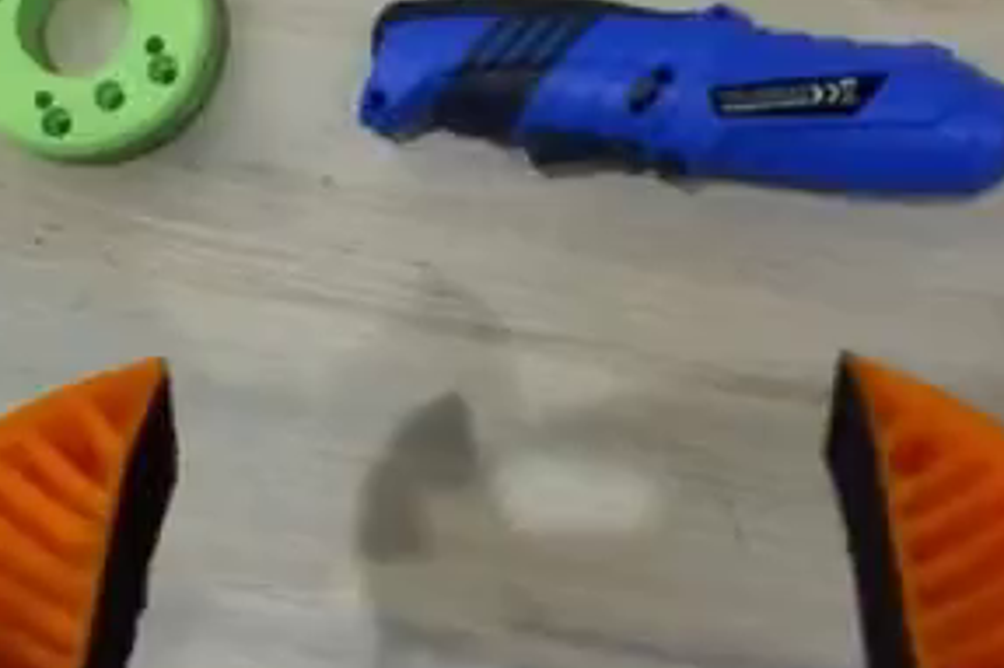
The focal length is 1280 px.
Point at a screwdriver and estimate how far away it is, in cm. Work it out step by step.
Position in the image: (697, 85)
Endpoints: (719, 180), (733, 13)
Apparent span = √((733 − 719)² + (180 − 13)²) = 168 px
Real span ≈ 5.1 cm
Distance from the camera = focal length × real span / apparent span = 1280 × 5.1 / 168 = 38.9 cm
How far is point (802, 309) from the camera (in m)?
0.416
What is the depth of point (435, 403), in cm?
41.9
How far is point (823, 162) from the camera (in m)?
0.388
